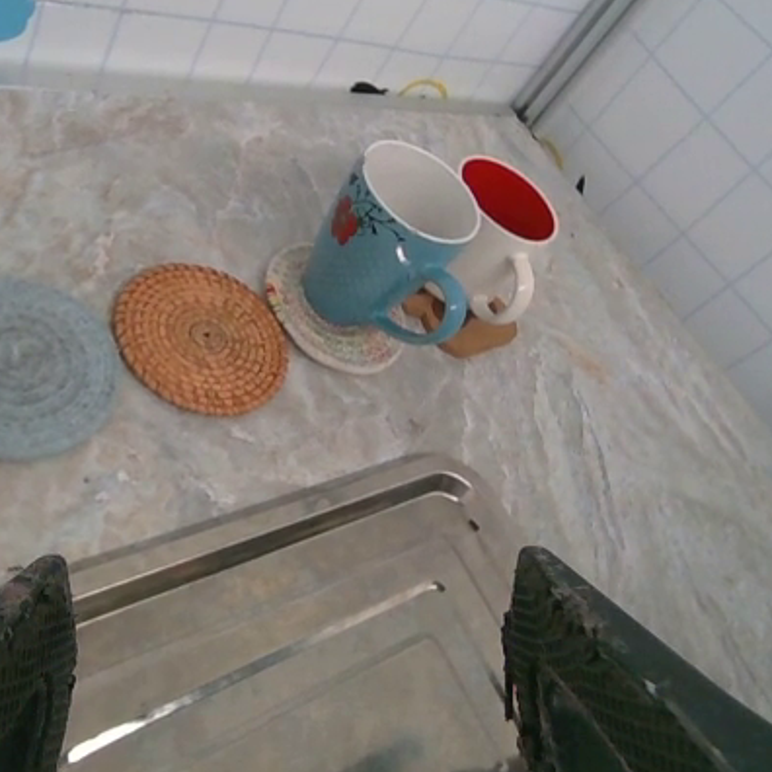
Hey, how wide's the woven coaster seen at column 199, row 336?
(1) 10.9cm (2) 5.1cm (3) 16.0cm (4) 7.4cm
1
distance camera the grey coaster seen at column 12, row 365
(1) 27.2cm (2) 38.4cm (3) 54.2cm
2
